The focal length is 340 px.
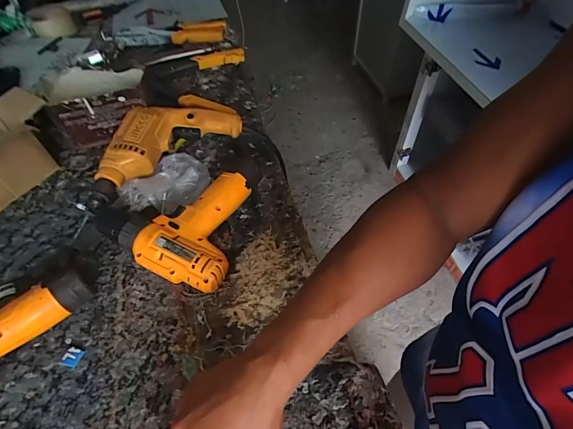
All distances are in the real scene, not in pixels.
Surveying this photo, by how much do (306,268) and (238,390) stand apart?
210mm

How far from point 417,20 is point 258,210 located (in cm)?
90.7

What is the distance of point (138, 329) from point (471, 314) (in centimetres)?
36.3

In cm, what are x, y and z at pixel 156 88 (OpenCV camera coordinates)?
(-24.9, -24.2, 66.0)

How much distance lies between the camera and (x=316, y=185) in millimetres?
1730

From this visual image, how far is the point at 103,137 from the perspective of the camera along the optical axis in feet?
1.95

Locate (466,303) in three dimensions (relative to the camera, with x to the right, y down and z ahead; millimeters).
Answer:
(171, 84, 327)

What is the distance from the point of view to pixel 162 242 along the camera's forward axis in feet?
1.40

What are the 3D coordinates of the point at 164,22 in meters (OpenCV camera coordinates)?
(-0.314, -0.495, 0.889)

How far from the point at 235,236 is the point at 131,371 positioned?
0.659 feet

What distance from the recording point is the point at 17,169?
53.0 centimetres

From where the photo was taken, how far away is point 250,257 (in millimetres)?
481

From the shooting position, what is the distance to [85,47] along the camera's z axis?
0.79 metres

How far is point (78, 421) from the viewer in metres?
0.36

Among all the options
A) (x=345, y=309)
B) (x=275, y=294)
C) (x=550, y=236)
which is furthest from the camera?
(x=275, y=294)

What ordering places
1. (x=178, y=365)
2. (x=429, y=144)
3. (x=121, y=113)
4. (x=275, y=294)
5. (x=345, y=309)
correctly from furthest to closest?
(x=429, y=144), (x=121, y=113), (x=275, y=294), (x=178, y=365), (x=345, y=309)

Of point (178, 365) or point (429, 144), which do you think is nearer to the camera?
point (178, 365)

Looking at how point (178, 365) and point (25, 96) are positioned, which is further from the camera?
point (25, 96)

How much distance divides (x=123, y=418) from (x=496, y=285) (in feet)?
1.25

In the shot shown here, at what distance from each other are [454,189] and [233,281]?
29.2 centimetres

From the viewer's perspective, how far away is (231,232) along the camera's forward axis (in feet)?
1.63

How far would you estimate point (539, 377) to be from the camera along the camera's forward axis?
234mm

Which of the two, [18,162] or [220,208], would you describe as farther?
[18,162]
